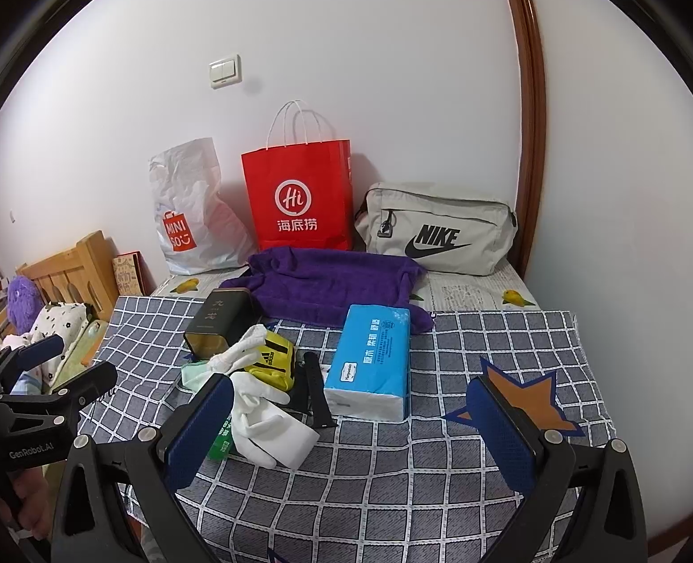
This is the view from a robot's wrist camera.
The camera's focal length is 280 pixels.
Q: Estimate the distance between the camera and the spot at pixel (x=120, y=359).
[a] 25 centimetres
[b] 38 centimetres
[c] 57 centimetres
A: b
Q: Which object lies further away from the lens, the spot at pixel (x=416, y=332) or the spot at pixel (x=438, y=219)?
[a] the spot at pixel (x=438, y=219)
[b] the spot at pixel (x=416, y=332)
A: a
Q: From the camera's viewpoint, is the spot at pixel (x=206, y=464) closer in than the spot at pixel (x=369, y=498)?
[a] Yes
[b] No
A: b
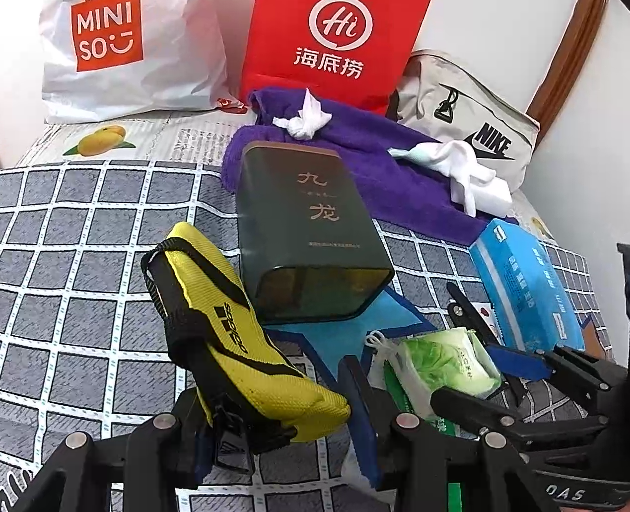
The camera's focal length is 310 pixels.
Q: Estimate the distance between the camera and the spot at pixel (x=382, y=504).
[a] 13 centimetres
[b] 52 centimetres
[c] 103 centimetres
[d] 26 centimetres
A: a
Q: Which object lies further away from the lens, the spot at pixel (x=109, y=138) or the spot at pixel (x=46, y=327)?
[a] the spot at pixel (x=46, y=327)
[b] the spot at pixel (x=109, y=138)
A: b
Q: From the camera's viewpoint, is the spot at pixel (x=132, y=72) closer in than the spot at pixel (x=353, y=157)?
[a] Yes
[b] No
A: a
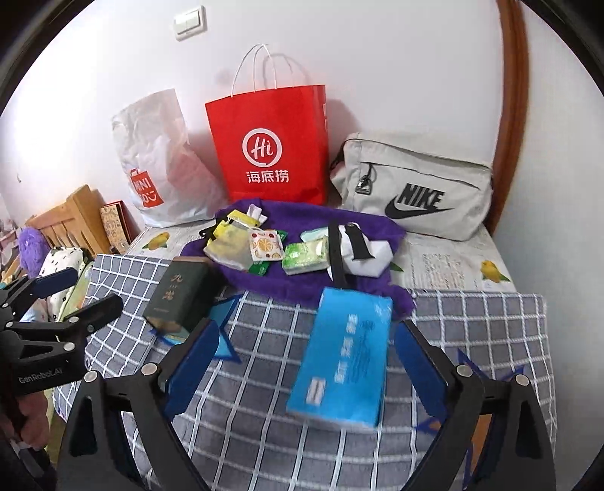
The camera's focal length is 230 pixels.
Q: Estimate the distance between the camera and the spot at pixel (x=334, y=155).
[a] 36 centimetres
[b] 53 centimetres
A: b
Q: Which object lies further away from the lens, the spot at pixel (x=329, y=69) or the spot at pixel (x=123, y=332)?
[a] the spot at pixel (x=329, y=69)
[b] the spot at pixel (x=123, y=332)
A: a
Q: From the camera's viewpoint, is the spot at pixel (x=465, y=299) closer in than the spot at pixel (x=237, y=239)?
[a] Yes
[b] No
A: a
